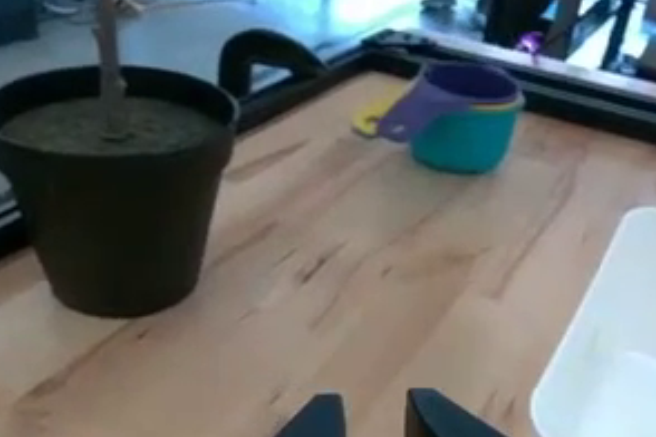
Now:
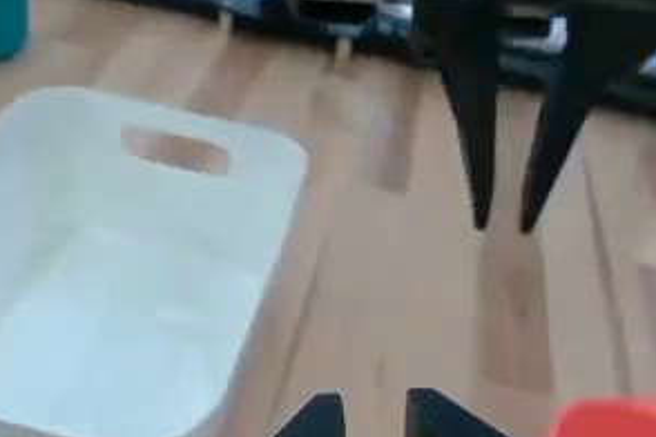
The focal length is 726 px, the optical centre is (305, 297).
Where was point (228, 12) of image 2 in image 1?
out of view
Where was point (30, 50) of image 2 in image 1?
[504, 165]
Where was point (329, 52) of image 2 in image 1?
out of view
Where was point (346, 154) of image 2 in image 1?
out of view
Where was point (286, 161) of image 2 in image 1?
out of view
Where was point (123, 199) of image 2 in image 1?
out of view
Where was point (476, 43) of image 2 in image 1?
moved
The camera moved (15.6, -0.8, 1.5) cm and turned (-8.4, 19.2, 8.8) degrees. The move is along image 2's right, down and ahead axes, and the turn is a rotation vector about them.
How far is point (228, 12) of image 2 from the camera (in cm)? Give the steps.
Same point in image 1: out of view, so can't triangulate
Depth by eye ≈ 67.0 cm
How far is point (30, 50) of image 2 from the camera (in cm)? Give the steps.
Same point in image 1: (504, 165)
Lens distortion: small
Corrected for the turn = (504, 165) rotated by (8.4, -19.2, -8.8) degrees = (228, 46)
Shift in x = 228 - 30 = 198 px
Pixels from centre = 228 - 305 = -77 px
Depth = (focal length × move right - pixels from centre × move ahead) / shift = (726 × 15.6 - (-77) × 1.5) / 198 = (11325.6 - (-115.5)) / 198 = 11441.1 / 198 = 57.8 cm
